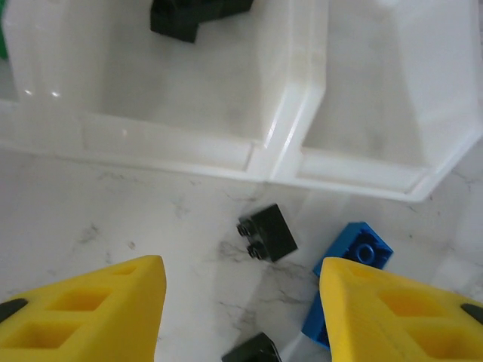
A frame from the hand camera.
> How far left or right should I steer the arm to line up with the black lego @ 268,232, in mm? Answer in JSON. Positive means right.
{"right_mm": 14}
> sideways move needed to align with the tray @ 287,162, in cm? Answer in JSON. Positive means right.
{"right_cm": 2.5}
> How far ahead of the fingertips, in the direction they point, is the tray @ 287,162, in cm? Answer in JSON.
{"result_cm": 8.9}
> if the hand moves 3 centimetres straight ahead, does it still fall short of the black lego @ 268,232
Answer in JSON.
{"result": true}
